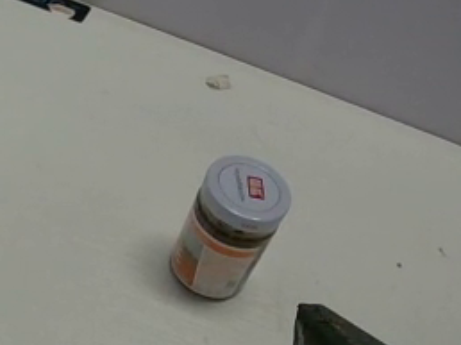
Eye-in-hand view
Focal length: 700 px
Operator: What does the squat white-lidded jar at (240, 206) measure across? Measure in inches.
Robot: 2.2 inches.
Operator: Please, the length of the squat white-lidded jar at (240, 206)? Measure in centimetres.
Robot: 10.6 centimetres.
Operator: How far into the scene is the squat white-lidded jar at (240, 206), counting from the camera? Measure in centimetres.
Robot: 46.6 centimetres.
